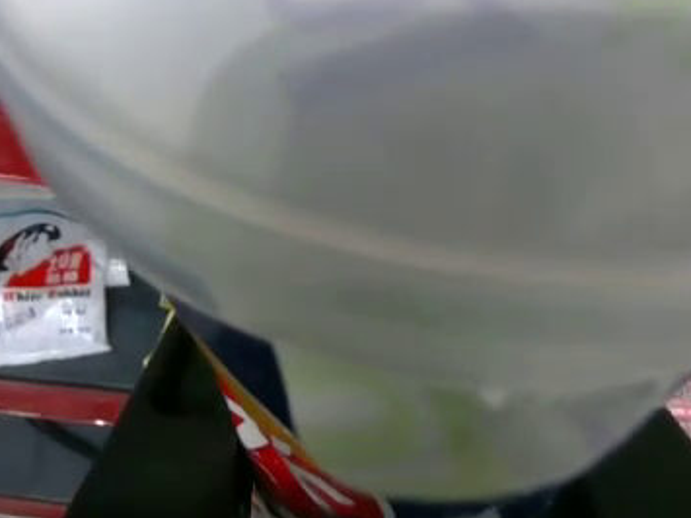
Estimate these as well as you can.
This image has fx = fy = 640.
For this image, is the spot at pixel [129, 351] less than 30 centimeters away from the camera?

no

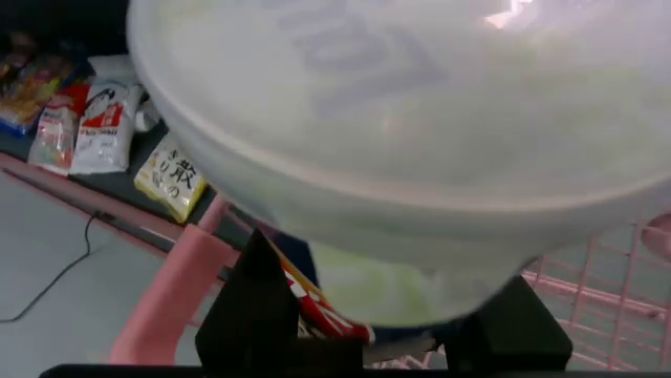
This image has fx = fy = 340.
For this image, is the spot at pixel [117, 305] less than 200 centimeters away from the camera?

yes

